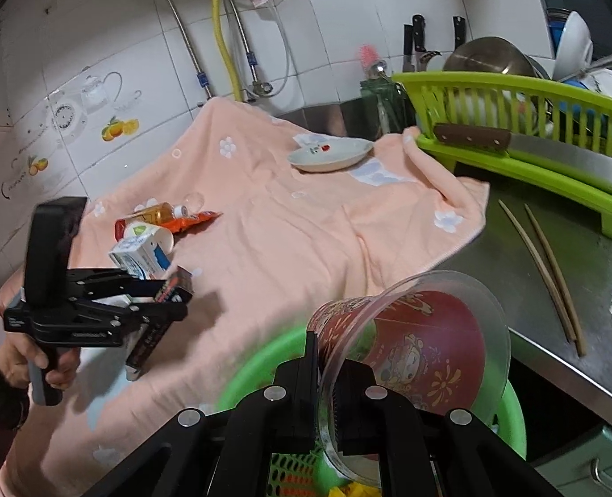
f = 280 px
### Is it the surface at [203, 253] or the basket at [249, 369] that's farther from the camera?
the surface at [203, 253]

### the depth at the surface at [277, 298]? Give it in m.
0.274 m

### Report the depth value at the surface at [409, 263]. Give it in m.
0.259 m

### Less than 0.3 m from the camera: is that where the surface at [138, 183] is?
no

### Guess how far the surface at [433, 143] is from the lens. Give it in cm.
37.3 cm

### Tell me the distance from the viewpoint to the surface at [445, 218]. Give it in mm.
299 mm

